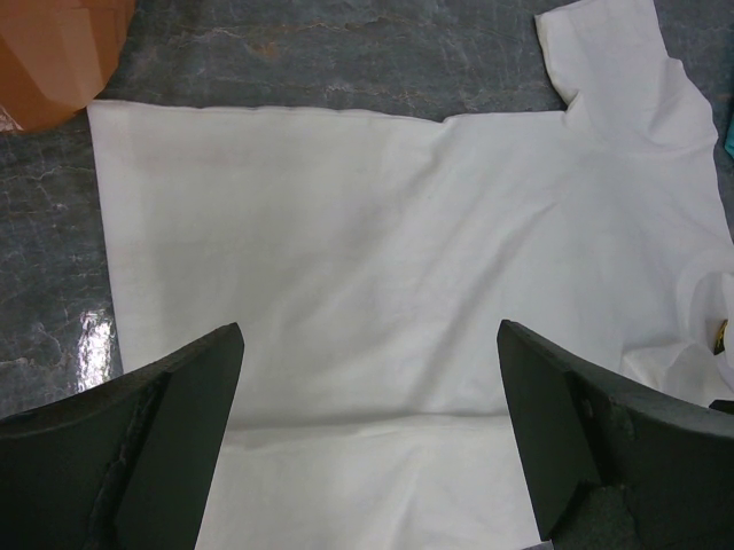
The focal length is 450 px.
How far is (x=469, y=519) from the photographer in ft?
1.147

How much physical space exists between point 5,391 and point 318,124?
0.245 metres

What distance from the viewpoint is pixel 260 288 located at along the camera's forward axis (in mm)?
296

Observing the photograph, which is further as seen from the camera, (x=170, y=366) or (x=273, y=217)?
(x=273, y=217)

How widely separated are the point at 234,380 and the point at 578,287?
363 mm

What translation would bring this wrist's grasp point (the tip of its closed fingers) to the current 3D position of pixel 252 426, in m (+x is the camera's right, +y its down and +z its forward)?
(-0.076, 0.078, 0.138)

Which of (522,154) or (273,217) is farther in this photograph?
(522,154)

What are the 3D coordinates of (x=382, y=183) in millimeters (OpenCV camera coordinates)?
(7, -70, 338)

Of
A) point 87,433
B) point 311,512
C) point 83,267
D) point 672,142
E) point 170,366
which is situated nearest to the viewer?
point 87,433

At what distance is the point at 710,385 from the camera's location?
0.502m

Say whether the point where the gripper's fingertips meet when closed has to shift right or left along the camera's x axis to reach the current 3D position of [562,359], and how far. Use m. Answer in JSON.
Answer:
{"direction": "right", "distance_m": 0.046}

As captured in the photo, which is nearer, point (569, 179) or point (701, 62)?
point (569, 179)

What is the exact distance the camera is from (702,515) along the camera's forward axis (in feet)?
0.198

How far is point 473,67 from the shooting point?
0.384 metres

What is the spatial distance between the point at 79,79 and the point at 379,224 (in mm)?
197

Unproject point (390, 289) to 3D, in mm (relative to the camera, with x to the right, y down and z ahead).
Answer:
(13, 9, 335)

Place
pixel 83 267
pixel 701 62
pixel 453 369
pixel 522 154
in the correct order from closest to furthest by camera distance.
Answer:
pixel 83 267 < pixel 453 369 < pixel 522 154 < pixel 701 62

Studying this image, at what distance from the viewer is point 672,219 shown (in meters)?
0.490

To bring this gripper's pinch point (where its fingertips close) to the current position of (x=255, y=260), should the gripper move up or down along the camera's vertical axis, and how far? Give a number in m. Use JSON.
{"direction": "up", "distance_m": 0.029}

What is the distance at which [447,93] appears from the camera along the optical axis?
1.218 feet

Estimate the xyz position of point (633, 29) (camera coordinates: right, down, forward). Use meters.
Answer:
(0.280, -0.267, 0.479)

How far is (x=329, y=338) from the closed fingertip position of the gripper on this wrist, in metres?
0.169

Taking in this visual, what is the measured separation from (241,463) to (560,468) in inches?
9.18

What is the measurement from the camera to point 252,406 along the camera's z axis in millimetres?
288

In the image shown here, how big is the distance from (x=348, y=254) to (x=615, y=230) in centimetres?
28.6

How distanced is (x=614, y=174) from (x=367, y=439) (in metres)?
0.355

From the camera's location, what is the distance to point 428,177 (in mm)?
355
